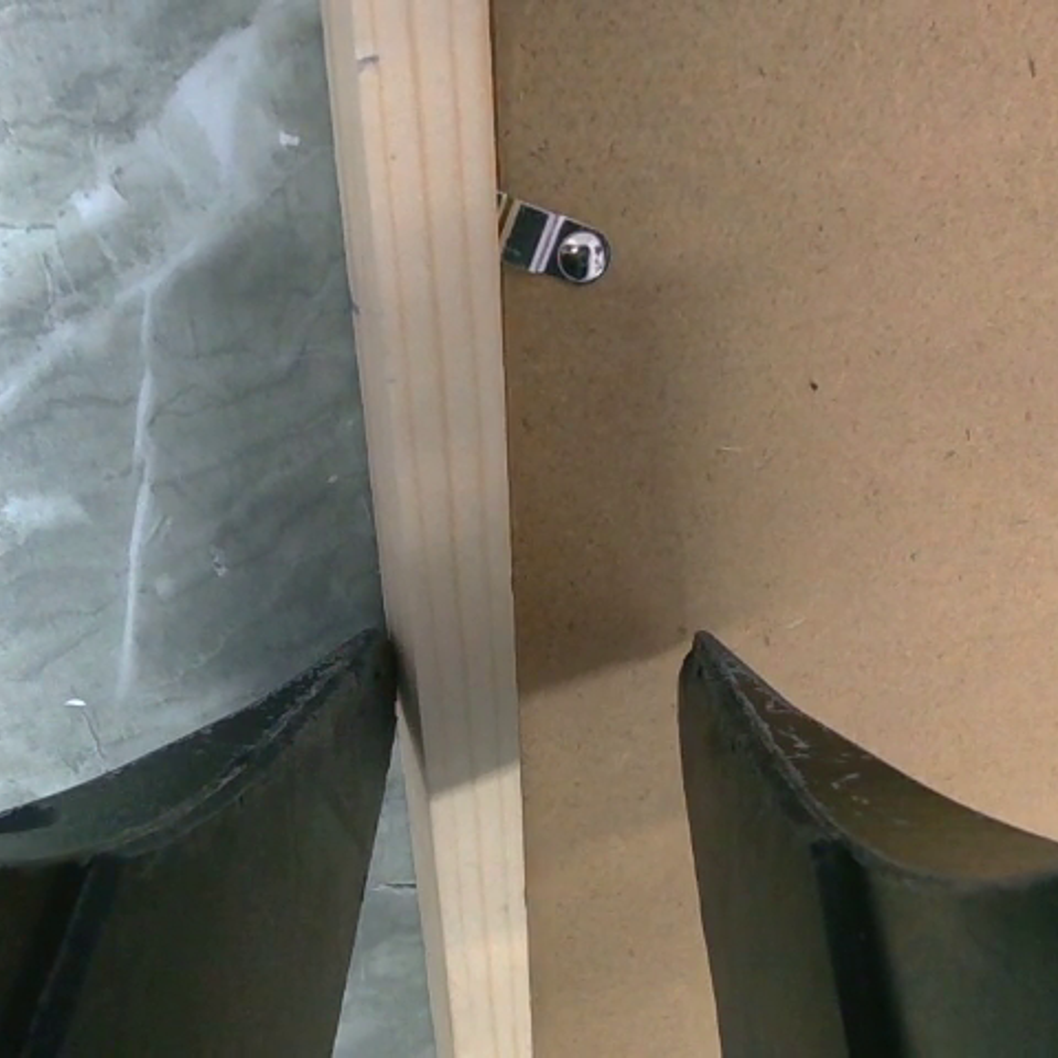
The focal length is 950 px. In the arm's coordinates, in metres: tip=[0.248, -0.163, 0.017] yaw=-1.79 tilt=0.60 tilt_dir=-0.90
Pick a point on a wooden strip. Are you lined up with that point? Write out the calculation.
Wooden strip: at (406, 49)
Spot straight below the gripper: (523, 634)
Error right in the image ≈ -0.016 m
Error up in the image ≈ 0.082 m
Image right, in the arm's axes = (cos(yaw), sin(yaw)) = (cos(-1.79), sin(-1.79)) = (-0.217, -0.976)
Image up, in the arm's axes = (-sin(yaw), cos(yaw)) = (0.976, -0.217)
Move = error right * image right + error up * image up = -0.016 * (-0.217, -0.976) + 0.082 * (0.976, -0.217) = (0.084, -0.002) m
New position = tip + move = (0.248, -0.163) + (0.084, -0.002) = (0.332, -0.165) m
Distance to move = sqrt(0.084^2 + (-0.002)^2) = 0.084 m
Lined up (within 0.02 m)? 0.084 >= 0.02, so no
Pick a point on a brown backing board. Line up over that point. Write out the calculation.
Brown backing board: at (1003, 408)
Spot straight below the gripper: (523, 634)
Error right in the image ≈ 0.088 m
Error up in the image ≈ 0.029 m
Image right, in the arm's axes = (cos(yaw), sin(yaw)) = (cos(-1.79), sin(-1.79)) = (-0.217, -0.976)
Image up, in the arm's axes = (-sin(yaw), cos(yaw)) = (0.976, -0.217)
Move = error right * image right + error up * image up = 0.088 * (-0.217, -0.976) + 0.029 * (0.976, -0.217) = (0.009, -0.092) m
New position = tip + move = (0.248, -0.163) + (0.009, -0.092) = (0.257, -0.255) m
Distance to move = sqrt(0.009^2 + (-0.092)^2) = 0.092 m
Lined up to begin with (within 0.02 m)? 0.092 >= 0.02, so no
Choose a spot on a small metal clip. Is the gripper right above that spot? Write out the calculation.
Small metal clip: at (549, 243)
Spot straight below the gripper: (523, 634)
Error right in the image ≈ 0.003 m
Error up in the image ≈ 0.060 m
Image right, in the arm's axes = (cos(yaw), sin(yaw)) = (cos(-1.79), sin(-1.79)) = (-0.217, -0.976)
Image up, in the arm's axes = (-sin(yaw), cos(yaw)) = (0.976, -0.217)
Move = error right * image right + error up * image up = 0.003 * (-0.217, -0.976) + 0.060 * (0.976, -0.217) = (0.058, -0.016) m
New position = tip + move = (0.248, -0.163) + (0.058, -0.016) = (0.306, -0.179) m
Distance to move = sqrt(0.058^2 + (-0.016)^2) = 0.060 m
Lined up (within 0.02 m)? 0.060 >= 0.02, so no
